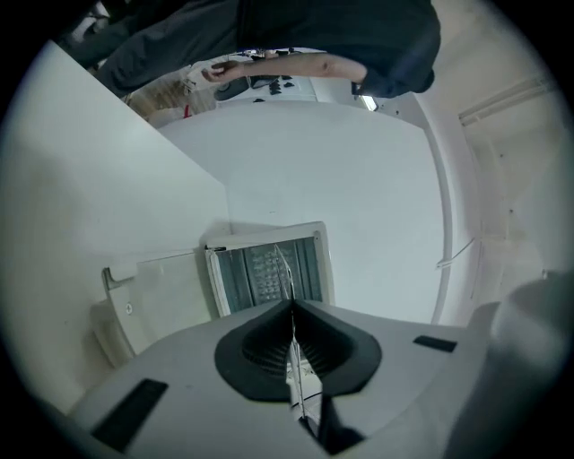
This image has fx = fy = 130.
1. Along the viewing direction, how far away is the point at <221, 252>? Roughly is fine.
11 inches
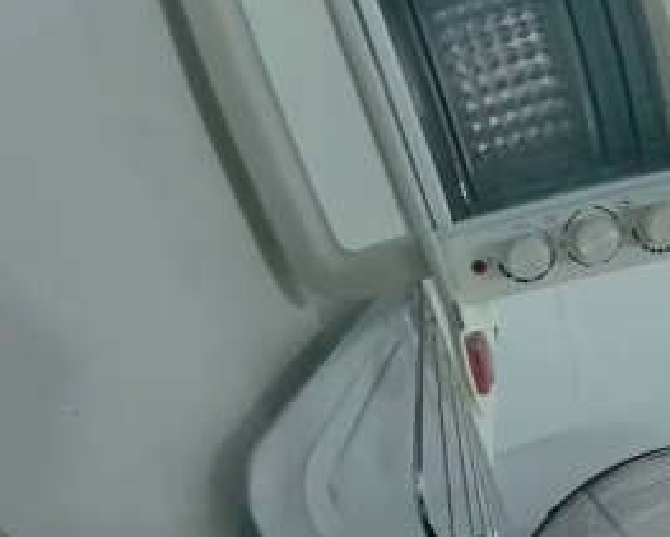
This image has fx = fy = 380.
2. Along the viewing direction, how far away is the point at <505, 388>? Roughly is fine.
27 inches
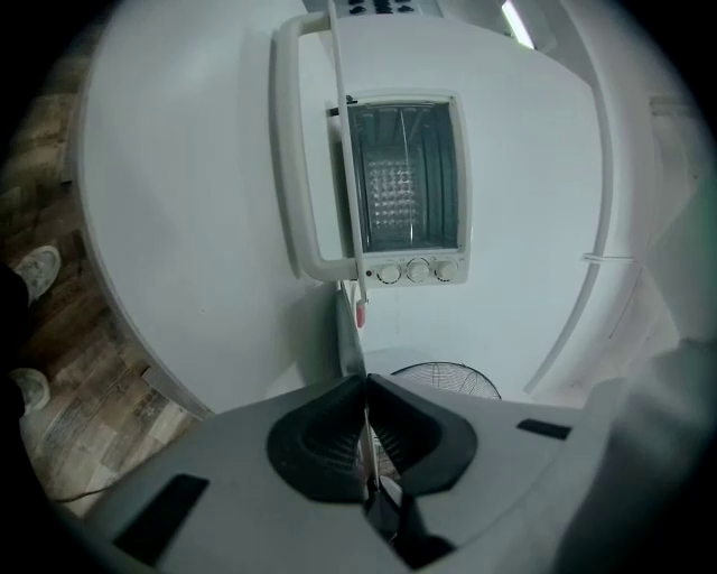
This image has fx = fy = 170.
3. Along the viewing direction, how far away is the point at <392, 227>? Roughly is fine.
18 inches
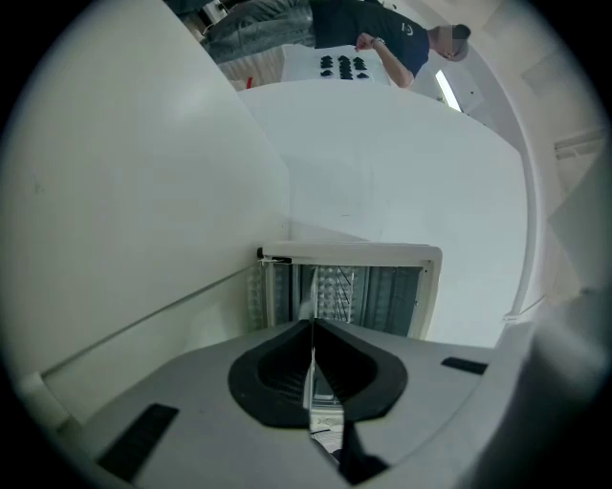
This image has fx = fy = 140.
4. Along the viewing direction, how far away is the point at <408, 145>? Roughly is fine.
14 inches
